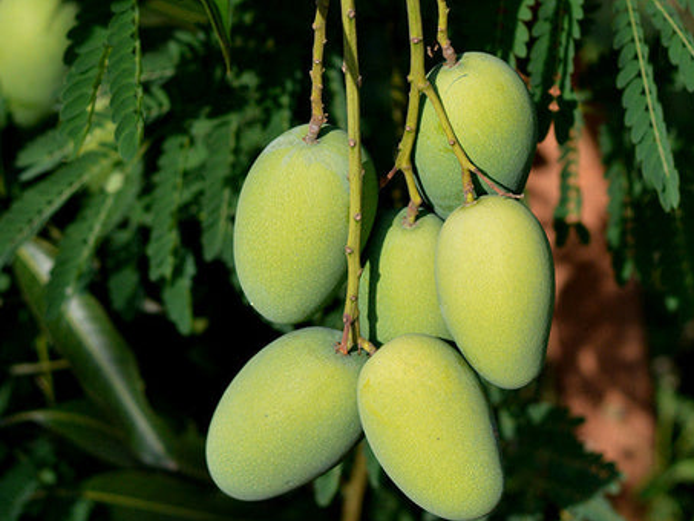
<question>i wonder if the cluster of mangoes is wider than 70 millimetres</question>
<answer>yes</answer>
<question>How long is the cluster of mangoes physically? (Unit: millimetres)</question>
<answer>240 millimetres</answer>
<question>Which is nearer in depth, the fruit stalk near <322, 17> or the fern-like leaf near <644, 97>?</question>
<answer>the fruit stalk</answer>
